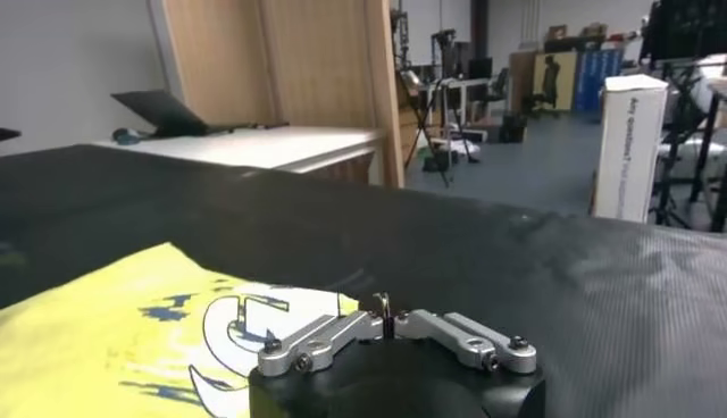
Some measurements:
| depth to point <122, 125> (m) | 3.18 |
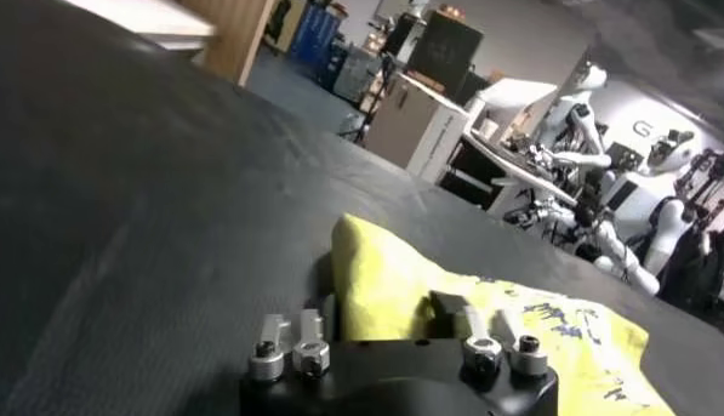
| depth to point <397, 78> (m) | 1.71 |
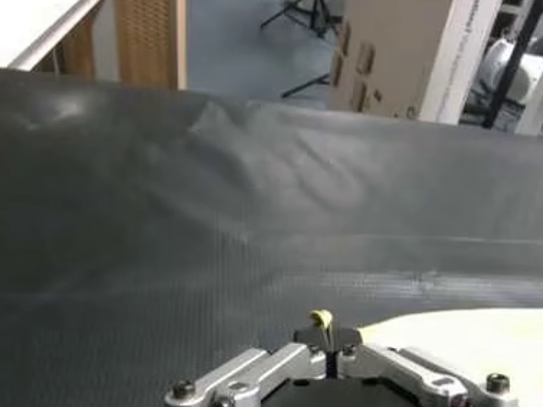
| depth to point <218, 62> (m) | 2.56 |
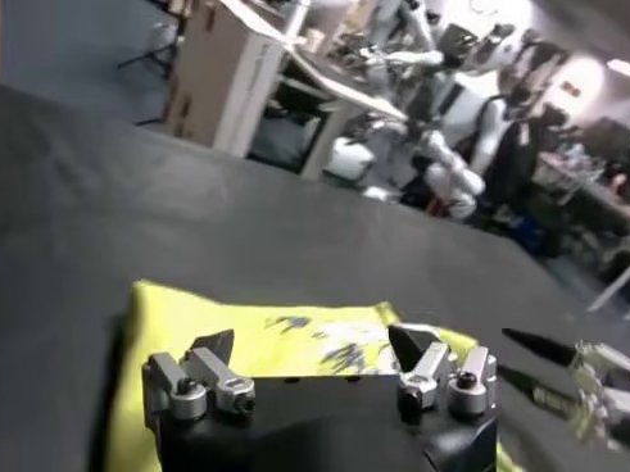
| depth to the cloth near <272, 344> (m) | 0.33 |
